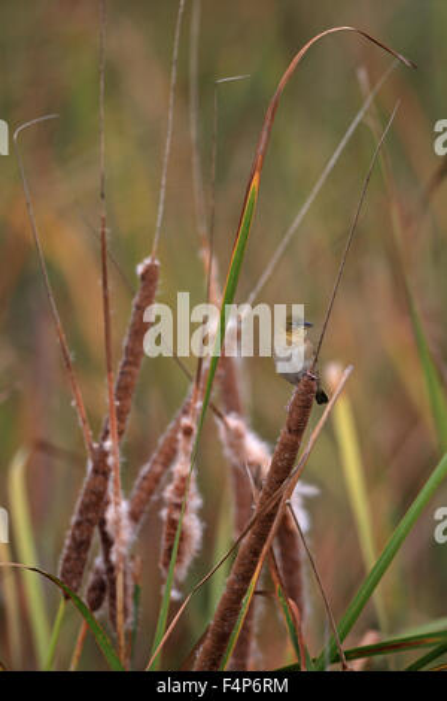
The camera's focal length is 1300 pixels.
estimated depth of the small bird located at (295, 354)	1.489 metres
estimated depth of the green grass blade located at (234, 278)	1.449 metres
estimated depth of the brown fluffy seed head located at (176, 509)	1.599 metres
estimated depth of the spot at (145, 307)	1.588 metres
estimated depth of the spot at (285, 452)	1.396 metres
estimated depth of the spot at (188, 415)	1.620 metres
